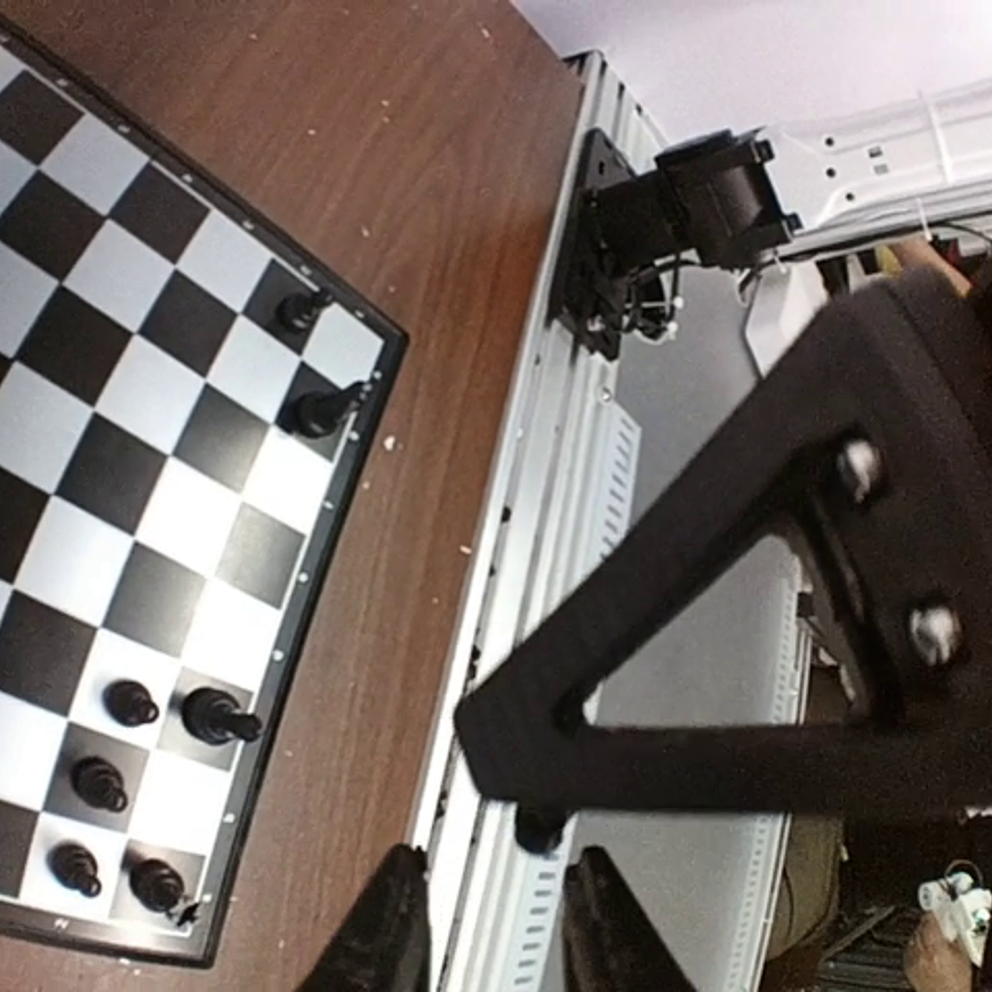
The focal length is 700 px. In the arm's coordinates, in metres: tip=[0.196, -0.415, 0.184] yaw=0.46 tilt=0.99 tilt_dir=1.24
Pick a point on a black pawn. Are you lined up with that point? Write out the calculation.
Black pawn: at (213, 718)
Going straight down, the gripper lands at: (139, 744)
Offset right in the image ≈ 0.024 m
Offset up in the image ≈ 0.010 m
Image right, in the arm's axes = (cos(yaw), sin(yaw)) = (cos(0.46), sin(0.46)) = (0.896, 0.444)
Image up, in the arm's axes = (-sin(yaw), cos(yaw)) = (-0.444, 0.896)
Move = offset right * image right + offset up * image up = 0.024 * (0.896, 0.444) + 0.010 * (-0.444, 0.896) = (0.017, 0.020) m
New position = tip + move = (0.196, -0.415) + (0.017, 0.020) = (0.213, -0.395) m
Length of the move = sqrt(0.017^2 + 0.020^2) = 0.026 m
Lined up (within 0.02 m)? 0.026 >= 0.02, so no
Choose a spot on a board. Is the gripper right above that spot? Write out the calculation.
Board: at (71, 494)
Going straight down, the gripper lands at: (139, 744)
Offset right in the image ≈ -0.029 m
Offset up in the image ≈ 0.078 m
Image right, in the arm's axes = (cos(yaw), sin(yaw)) = (cos(0.46), sin(0.46)) = (0.896, 0.444)
Image up, in the arm's axes = (-sin(yaw), cos(yaw)) = (-0.444, 0.896)
Move = offset right * image right + offset up * image up = -0.029 * (0.896, 0.444) + 0.078 * (-0.444, 0.896) = (-0.061, 0.057) m
New position = tip + move = (0.196, -0.415) + (-0.061, 0.057) = (0.135, -0.358) m
Length of the move = sqrt((-0.061)^2 + 0.057^2) = 0.083 m
Lined up (within 0.02 m)? 0.083 >= 0.02, so no
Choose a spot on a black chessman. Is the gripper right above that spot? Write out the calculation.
Black chessman: at (300, 311)
Going straight down, the gripper lands at: (139, 744)
Offset right in the image ≈ 0.047 m
Offset up in the image ≈ 0.165 m
Image right, in the arm's axes = (cos(yaw), sin(yaw)) = (cos(0.46), sin(0.46)) = (0.896, 0.444)
Image up, in the arm's axes = (-sin(yaw), cos(yaw)) = (-0.444, 0.896)
Move = offset right * image right + offset up * image up = 0.047 * (0.896, 0.444) + 0.165 * (-0.444, 0.896) = (-0.031, 0.169) m
New position = tip + move = (0.196, -0.415) + (-0.031, 0.169) = (0.165, -0.246) m
Length of the move = sqrt((-0.031)^2 + 0.169^2) = 0.172 m
Lined up (within 0.02 m)? 0.172 >= 0.02, so no
